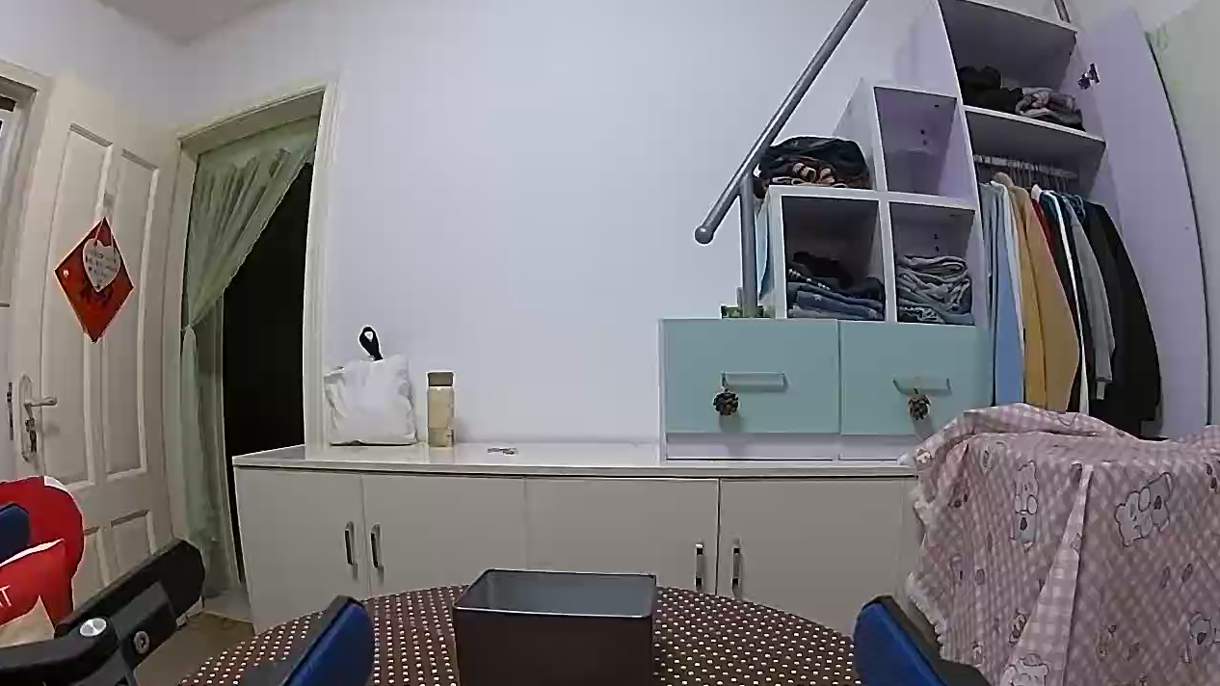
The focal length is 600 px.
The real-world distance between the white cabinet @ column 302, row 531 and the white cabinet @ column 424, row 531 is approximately 32.5 centimeters.
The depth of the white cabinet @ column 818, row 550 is 108.3 centimeters.
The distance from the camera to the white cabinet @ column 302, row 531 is 123.2 centimeters.
